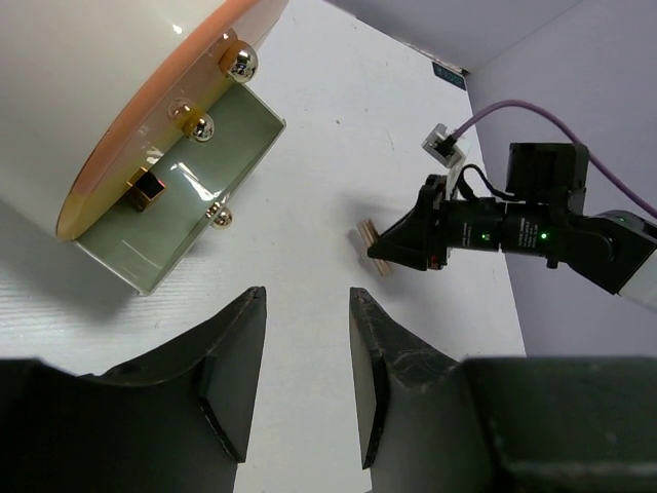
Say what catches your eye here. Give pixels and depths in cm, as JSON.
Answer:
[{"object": "tube", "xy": [366, 231], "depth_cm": 54.3}, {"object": "green drawer", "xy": [196, 196], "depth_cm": 33.4}]

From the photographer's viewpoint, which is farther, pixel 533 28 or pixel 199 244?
pixel 533 28

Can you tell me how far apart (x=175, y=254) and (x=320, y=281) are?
0.22m

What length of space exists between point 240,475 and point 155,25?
169mm

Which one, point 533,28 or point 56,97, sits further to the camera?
point 533,28

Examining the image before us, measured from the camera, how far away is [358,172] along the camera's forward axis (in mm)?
583

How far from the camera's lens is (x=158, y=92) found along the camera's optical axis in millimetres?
174

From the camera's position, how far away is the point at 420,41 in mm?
791

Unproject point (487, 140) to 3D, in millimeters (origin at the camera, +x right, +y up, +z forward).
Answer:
(359, 238, 867)

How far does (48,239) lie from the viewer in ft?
1.10

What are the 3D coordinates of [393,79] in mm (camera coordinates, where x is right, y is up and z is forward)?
(126, 296, 697)

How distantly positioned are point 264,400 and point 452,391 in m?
0.40

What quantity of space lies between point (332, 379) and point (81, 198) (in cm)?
34.3

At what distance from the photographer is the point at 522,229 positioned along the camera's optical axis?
0.41m

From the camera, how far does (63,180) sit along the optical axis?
7.46 inches

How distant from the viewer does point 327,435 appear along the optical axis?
44.5 centimetres

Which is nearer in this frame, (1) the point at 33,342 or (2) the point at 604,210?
(1) the point at 33,342

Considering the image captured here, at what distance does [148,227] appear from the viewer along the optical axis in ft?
0.99
